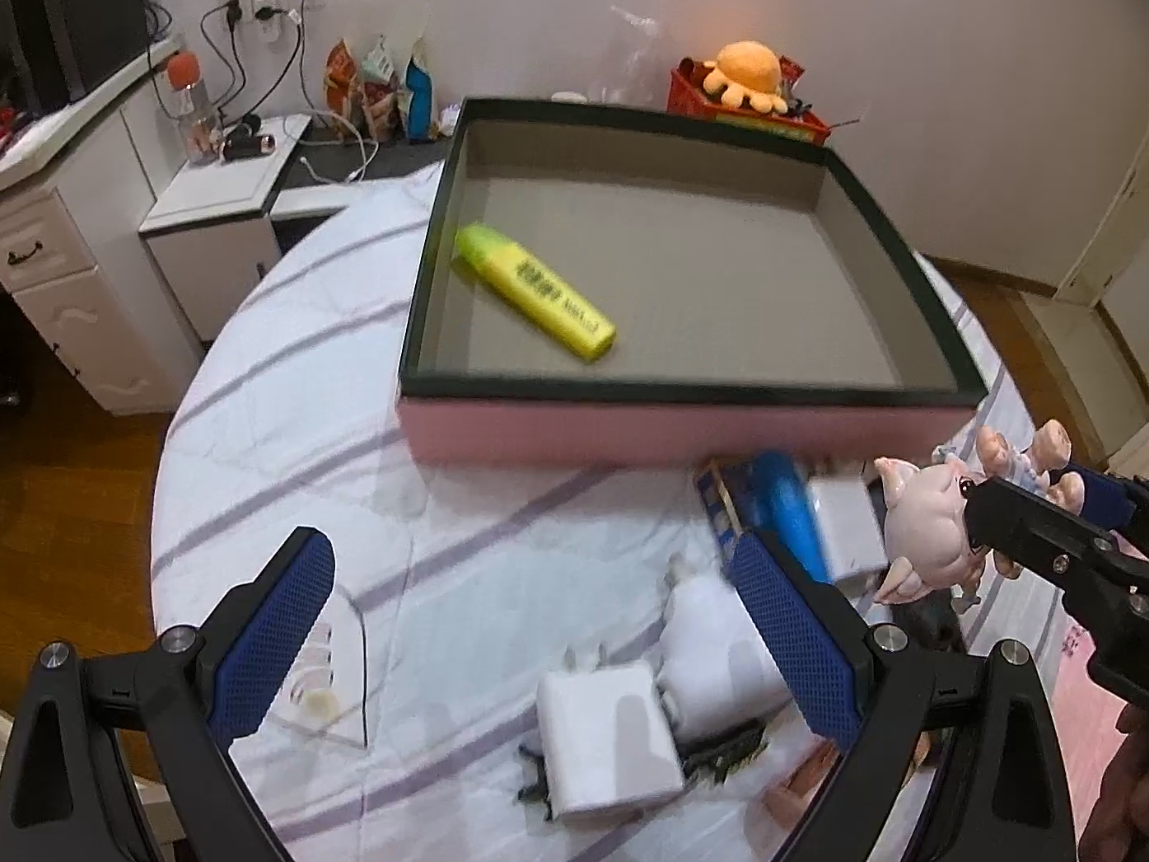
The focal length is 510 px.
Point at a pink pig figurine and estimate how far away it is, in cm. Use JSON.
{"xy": [929, 529], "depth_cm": 11.3}
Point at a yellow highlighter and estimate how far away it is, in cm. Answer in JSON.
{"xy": [532, 290], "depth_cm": 25.2}
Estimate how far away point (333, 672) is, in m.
0.16
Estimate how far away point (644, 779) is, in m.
0.12
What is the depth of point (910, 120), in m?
1.03
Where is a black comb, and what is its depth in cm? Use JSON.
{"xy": [721, 747], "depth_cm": 14.2}
